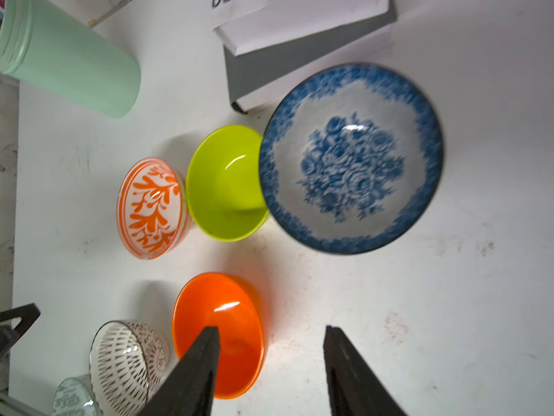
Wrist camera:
> Camera-to-spot at (239, 167) range? Reply in plain English.
Roughly 27.6 centimetres.
> Tell me the distance between the camera and the spot at (494, 232). Reply in plain English.
19.8 centimetres or so.
> Tell me the distance between the camera and the spot at (415, 128). Reply in plain English.
15.3 centimetres or so.
> From the camera's viewpoint, is the spot at (444, 156) closer in than the spot at (509, 203)?
yes
> Depth estimate for the spot at (339, 382), please. Reply in plain English.
The camera is 8.1 centimetres from the spot at (339, 382).
